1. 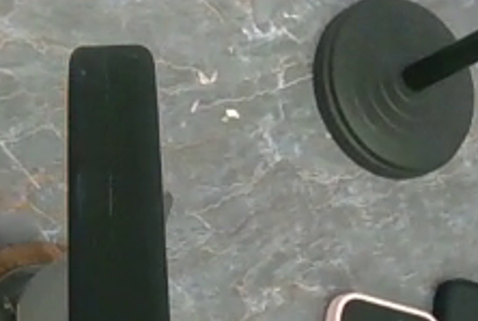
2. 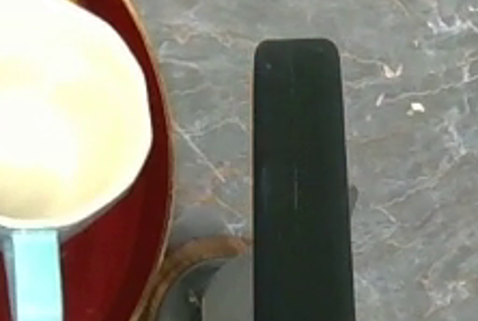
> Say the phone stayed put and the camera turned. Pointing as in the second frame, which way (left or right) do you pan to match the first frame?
Right.
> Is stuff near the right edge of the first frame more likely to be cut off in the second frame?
Yes.
